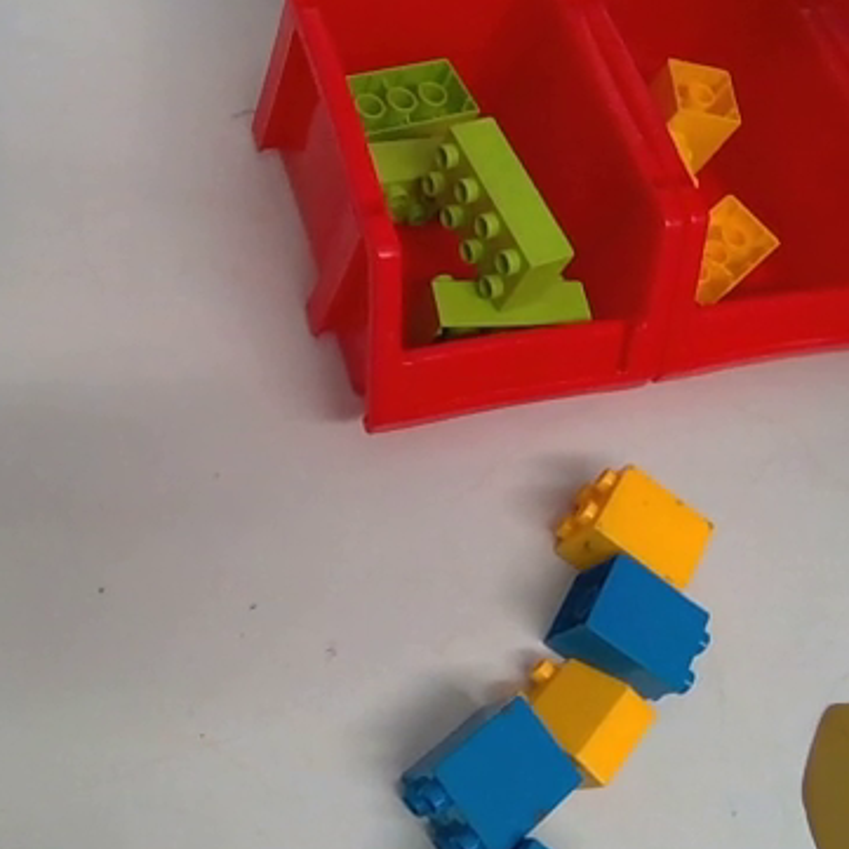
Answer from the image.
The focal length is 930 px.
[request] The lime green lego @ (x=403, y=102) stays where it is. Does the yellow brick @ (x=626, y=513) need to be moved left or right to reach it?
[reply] left
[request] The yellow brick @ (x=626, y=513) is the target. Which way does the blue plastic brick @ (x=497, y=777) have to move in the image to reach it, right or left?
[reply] right
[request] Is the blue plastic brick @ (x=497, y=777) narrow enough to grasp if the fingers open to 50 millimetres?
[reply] yep
